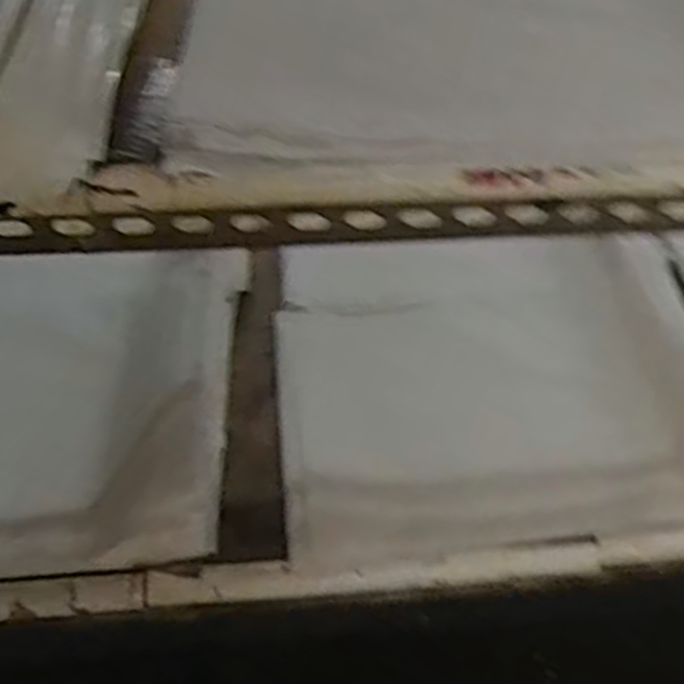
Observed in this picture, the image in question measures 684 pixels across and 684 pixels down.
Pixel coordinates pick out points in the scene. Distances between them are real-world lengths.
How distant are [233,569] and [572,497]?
256 mm

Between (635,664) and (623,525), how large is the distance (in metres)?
0.390

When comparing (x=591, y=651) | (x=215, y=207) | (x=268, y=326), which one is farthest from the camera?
(x=591, y=651)

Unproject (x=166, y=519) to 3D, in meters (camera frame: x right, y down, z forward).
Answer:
(-0.117, 0.118, 0.618)

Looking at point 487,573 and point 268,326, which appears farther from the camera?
point 268,326

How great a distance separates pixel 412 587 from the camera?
0.632 meters

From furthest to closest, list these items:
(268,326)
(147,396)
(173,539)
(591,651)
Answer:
1. (591,651)
2. (268,326)
3. (147,396)
4. (173,539)

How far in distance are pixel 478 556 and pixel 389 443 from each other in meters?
0.115

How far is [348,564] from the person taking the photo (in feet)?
2.068

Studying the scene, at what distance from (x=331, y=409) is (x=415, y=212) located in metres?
0.338

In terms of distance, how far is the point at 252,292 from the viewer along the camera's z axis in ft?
2.680

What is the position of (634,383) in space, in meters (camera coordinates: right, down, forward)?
(0.240, 0.034, 0.705)

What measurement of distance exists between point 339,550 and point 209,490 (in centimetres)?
10.1

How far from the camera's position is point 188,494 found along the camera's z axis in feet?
2.049

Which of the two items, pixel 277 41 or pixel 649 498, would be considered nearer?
pixel 277 41

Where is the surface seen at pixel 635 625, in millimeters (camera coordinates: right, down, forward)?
(319, 307, 947)

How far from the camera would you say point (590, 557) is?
2.063 feet

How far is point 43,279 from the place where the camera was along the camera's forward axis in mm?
811

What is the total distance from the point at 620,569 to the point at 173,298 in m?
0.422

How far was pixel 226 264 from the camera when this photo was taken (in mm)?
806

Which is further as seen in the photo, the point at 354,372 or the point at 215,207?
the point at 354,372

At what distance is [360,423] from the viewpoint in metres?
0.700

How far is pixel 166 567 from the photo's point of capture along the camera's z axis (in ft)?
2.044
